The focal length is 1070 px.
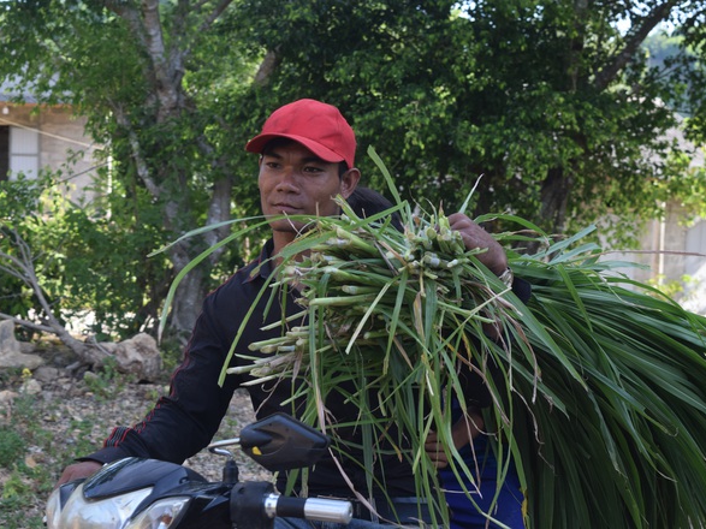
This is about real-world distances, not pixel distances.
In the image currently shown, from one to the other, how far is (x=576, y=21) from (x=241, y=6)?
3.06 m

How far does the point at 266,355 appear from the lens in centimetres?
283

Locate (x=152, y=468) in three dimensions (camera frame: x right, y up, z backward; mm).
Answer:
(-388, -394, -2067)

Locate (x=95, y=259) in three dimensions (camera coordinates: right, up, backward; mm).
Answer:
(-2275, 48, -9455)

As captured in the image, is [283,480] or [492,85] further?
[492,85]

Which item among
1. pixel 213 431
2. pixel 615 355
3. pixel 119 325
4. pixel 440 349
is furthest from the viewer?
pixel 119 325

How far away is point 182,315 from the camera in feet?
31.6

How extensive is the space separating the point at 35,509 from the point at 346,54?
5264 millimetres

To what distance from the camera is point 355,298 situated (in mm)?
2246

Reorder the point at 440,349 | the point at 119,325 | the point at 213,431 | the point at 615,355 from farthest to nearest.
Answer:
1. the point at 119,325
2. the point at 213,431
3. the point at 615,355
4. the point at 440,349

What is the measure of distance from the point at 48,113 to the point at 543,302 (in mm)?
18296

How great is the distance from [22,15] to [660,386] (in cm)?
851

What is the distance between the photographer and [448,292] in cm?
230

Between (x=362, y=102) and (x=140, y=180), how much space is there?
246cm

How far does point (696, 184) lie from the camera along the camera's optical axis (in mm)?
12045

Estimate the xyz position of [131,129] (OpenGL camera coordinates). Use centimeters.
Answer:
(-208, 127, -1005)

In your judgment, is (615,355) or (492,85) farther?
(492,85)

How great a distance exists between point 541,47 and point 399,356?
7.95 metres

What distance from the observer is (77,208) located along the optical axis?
9684 mm

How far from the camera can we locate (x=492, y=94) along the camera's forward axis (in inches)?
374

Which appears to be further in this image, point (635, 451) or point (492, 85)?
point (492, 85)

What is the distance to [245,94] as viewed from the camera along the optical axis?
9.82 meters

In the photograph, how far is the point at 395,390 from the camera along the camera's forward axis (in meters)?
2.24
